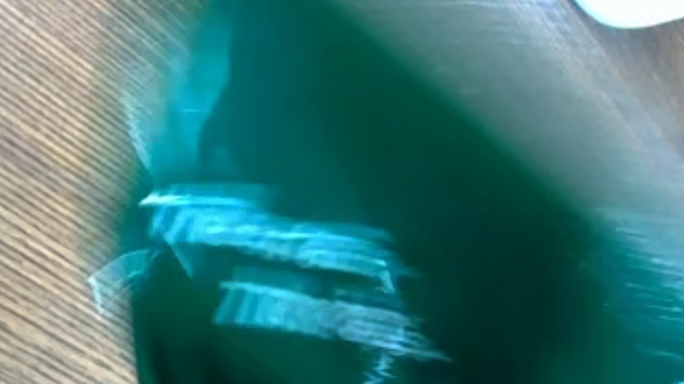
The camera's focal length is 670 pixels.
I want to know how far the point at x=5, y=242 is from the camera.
Roughly 18.7 centimeters from the viewpoint.
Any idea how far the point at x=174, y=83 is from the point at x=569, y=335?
22.0 centimeters
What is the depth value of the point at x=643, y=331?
The depth is 34.6 centimeters.
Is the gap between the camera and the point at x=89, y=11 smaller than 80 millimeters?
no
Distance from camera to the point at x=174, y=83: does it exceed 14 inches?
no
